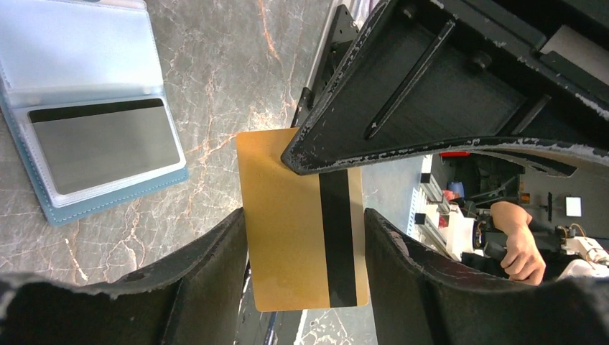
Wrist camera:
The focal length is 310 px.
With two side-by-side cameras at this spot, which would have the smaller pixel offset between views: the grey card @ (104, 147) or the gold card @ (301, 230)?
the grey card
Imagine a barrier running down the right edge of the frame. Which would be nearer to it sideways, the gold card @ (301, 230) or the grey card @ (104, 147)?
the gold card
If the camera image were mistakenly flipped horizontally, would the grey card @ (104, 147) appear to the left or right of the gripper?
right
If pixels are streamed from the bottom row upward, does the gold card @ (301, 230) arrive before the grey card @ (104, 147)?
yes
